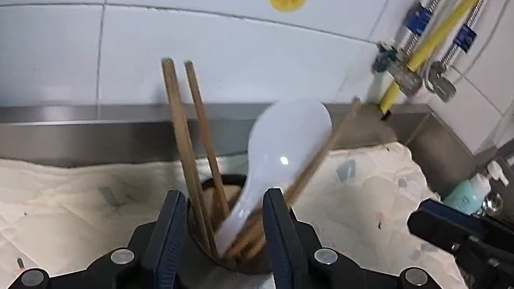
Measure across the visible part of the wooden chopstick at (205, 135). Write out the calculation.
Actual size: about 14.6 cm
Edges: (187, 60), (225, 217)
Size in the image = sqrt((225 - 187)^2 + (217 - 60)^2) = 162 px
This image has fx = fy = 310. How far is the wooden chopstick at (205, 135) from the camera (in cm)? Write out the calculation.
Depth = focal length * actual size / size in the image = 310 * 14.6 / 162 = 27.9 cm
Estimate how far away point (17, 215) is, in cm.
27.9
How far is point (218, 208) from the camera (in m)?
0.28
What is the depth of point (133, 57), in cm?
28.3
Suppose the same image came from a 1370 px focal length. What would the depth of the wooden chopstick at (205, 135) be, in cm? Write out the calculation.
Depth = focal length * actual size / size in the image = 1370 * 14.6 / 162 = 123.5 cm
